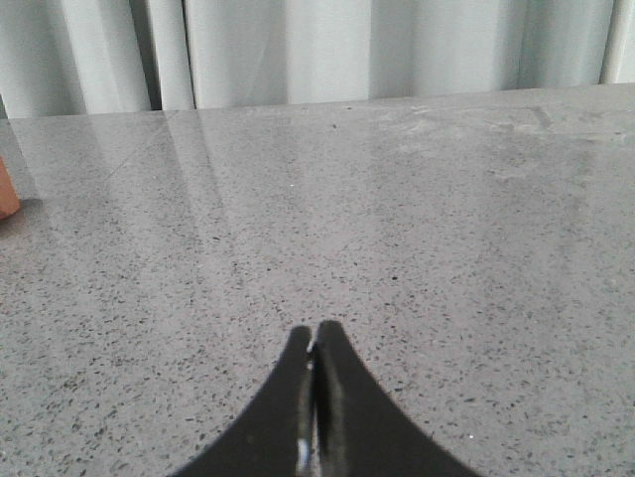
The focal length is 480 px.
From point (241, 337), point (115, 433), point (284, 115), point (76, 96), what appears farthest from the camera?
point (76, 96)

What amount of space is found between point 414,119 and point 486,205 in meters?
0.236

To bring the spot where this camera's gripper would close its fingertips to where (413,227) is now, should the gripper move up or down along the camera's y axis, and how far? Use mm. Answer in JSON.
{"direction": "up", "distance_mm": 33}

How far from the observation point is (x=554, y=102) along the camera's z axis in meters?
0.586

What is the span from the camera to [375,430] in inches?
2.80

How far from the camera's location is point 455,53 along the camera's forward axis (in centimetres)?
63.4

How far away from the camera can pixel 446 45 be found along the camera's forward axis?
0.630 meters

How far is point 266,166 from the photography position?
47.1 centimetres

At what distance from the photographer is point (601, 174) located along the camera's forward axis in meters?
0.396

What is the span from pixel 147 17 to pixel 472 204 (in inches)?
19.59

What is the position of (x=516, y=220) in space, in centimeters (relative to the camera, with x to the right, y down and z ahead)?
(13.6, -0.6, 34.0)

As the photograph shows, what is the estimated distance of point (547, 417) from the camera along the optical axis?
0.193 meters

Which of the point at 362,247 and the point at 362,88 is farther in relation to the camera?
the point at 362,88

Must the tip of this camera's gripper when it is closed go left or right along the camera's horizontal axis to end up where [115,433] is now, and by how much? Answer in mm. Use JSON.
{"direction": "left", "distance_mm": 85}

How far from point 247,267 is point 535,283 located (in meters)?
0.170

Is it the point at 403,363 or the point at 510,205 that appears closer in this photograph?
the point at 403,363

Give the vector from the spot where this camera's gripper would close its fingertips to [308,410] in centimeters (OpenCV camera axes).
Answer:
(-0.3, -0.2, -3.7)

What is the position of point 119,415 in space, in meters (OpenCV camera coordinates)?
(-0.086, 0.080, 0.210)

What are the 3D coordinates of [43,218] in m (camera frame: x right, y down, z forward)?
(-0.227, -0.008, 0.400)

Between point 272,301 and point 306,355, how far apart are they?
0.592 ft

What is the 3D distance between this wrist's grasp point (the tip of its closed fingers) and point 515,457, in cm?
10.7

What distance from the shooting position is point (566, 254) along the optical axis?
29.6cm

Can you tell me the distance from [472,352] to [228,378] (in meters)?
0.114

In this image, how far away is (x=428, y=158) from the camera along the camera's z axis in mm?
457

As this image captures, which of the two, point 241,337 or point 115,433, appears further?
point 241,337

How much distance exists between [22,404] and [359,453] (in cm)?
21.3

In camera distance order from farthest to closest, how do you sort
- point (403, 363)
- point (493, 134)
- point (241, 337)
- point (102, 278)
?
1. point (493, 134)
2. point (102, 278)
3. point (241, 337)
4. point (403, 363)
